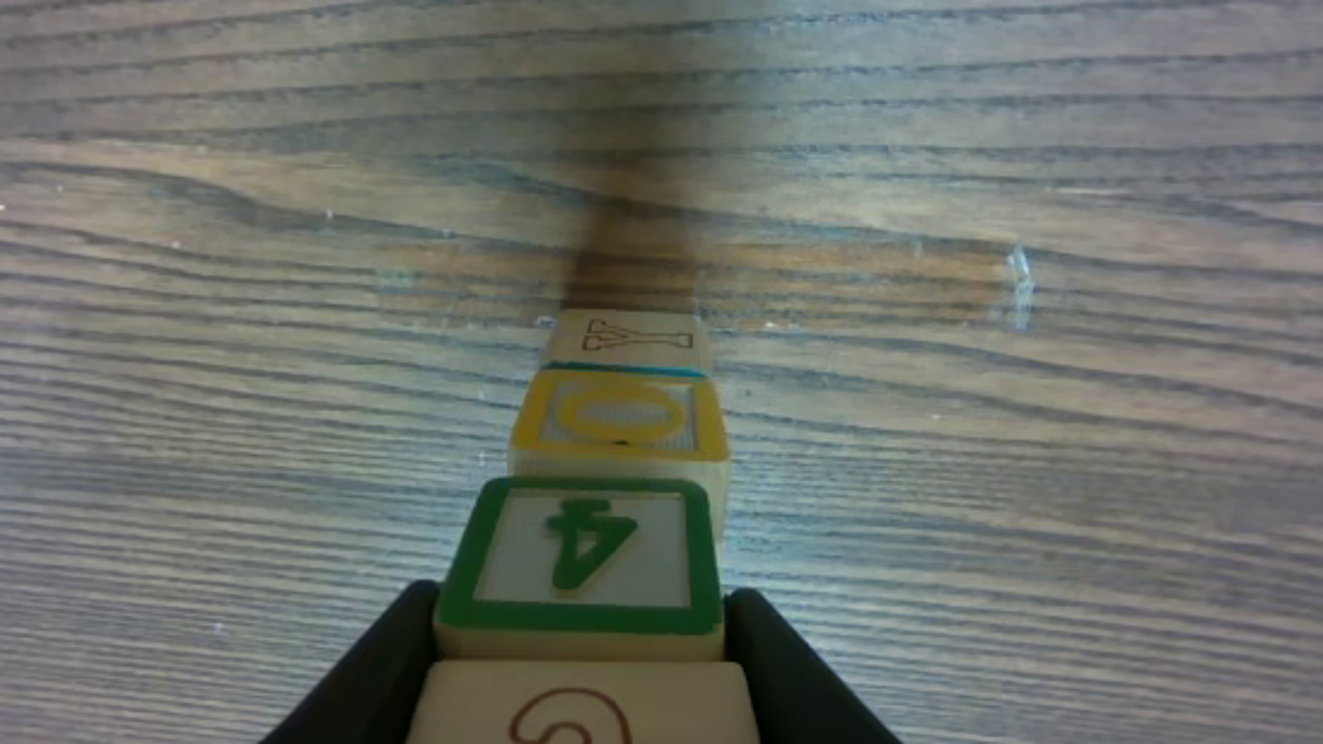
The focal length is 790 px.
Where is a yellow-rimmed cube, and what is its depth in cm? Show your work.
Position in the image: (612, 426)
Endpoints: (525, 401), (728, 464)
Span in pixels = √((728 - 525)² + (464 - 401)²) = 213 px
Real span ≈ 3.3 cm
Distance from the camera = focal length · real span / span in pixels = 790 · 3.3 / 213 = 12.2 cm
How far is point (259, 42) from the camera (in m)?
0.148
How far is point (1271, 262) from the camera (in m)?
0.147
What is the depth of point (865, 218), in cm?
15.0
